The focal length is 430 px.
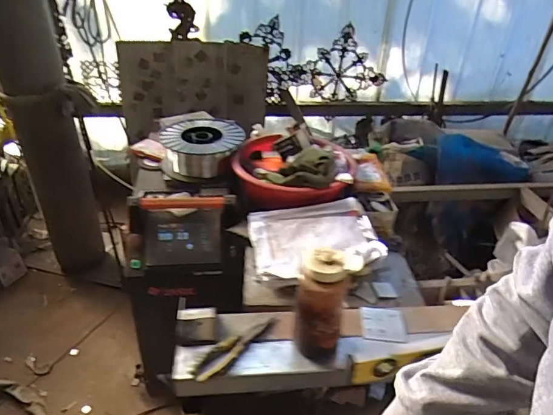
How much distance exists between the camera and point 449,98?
2490 mm

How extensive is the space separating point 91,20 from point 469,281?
1880 mm

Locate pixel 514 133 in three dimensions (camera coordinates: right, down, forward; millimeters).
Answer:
(1397, -434, 2504)

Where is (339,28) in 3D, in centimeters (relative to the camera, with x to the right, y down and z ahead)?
(34.7, -98.3, 233.8)

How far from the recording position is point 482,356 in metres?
0.454

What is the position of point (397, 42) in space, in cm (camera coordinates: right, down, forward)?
(69.0, -94.1, 243.0)

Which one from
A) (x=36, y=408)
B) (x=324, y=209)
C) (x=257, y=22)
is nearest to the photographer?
(x=324, y=209)

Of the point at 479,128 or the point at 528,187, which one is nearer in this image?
the point at 528,187

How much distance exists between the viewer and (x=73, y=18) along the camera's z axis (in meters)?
1.873

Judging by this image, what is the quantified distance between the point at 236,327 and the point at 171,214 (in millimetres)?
476

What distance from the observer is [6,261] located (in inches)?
74.36

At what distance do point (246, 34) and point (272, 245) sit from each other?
127.2 cm

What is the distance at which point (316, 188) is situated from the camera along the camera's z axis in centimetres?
117.8

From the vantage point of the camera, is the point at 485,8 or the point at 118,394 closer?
the point at 118,394

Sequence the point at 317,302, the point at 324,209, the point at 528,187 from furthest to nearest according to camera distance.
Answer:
the point at 528,187, the point at 324,209, the point at 317,302

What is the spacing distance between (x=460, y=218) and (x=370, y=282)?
113.3 cm

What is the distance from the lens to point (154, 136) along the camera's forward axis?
169.3 cm

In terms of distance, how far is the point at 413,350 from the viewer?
0.725m

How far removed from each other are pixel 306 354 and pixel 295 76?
174.1 centimetres

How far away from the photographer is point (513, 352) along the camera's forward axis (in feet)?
1.426

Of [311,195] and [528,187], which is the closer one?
[311,195]

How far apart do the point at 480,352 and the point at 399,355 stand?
27.8cm

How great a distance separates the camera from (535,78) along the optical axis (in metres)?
2.444
